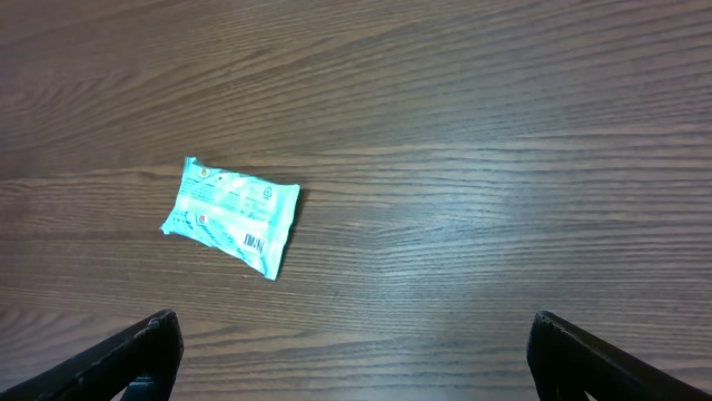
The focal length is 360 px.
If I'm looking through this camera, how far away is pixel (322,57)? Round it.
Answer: 14 inches
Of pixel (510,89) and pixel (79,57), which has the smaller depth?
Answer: pixel (510,89)
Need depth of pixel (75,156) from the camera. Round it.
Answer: 17 inches
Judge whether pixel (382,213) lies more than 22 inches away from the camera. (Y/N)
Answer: N
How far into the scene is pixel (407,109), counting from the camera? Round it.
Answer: 13 inches
